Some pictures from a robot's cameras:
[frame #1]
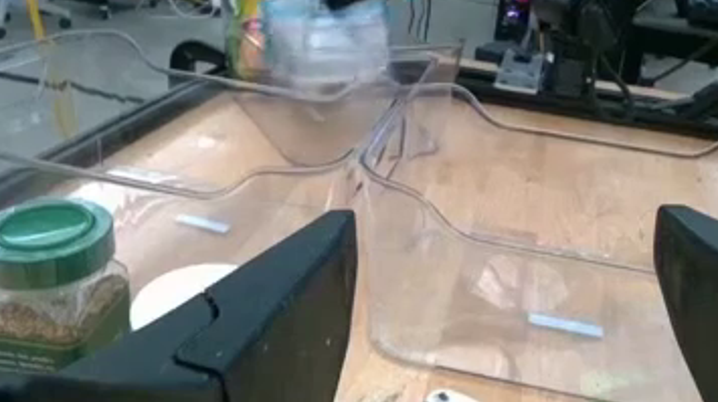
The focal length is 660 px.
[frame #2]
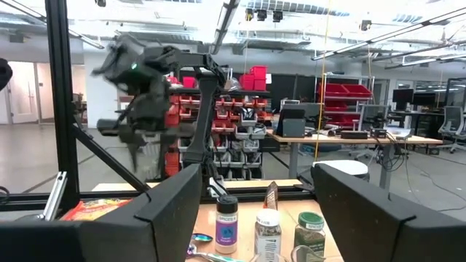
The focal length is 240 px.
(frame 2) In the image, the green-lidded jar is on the right.
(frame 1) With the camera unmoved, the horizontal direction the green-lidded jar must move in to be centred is right.
